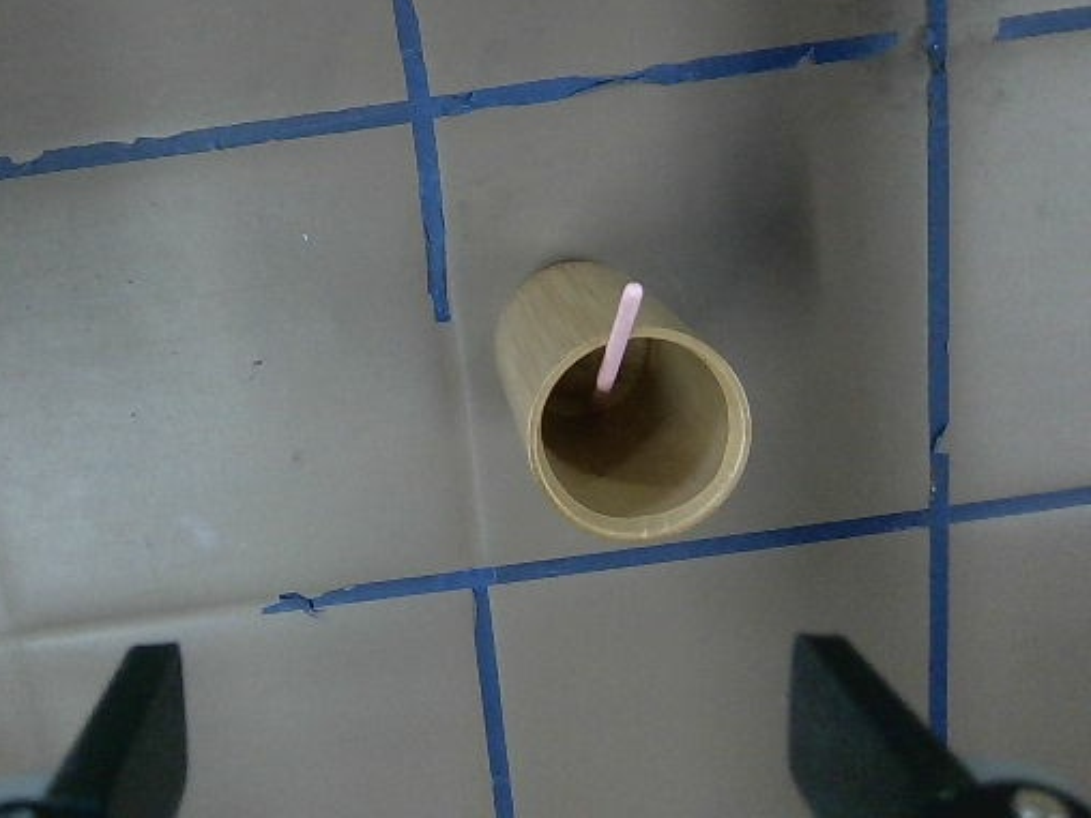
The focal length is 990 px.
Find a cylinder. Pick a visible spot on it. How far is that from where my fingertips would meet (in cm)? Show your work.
Where the fingertips would meet: pixel (483, 669), depth ≈ 16.0 cm
Cylinder: pixel (634, 462), depth ≈ 41.6 cm
Ahead = object depth - fingertip depth = 41.6 - 16.0 = 25.6 cm
Right of the fingertips ≈ 8.0 cm
Down from the fingertips ≈ 1.0 cm
Distance = √(ahead² + right² + down²) = √(25.6² + 8.0² + 1.0²) = 26.8 cm
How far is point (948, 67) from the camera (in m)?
0.452
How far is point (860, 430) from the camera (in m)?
0.494
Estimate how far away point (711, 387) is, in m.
0.375
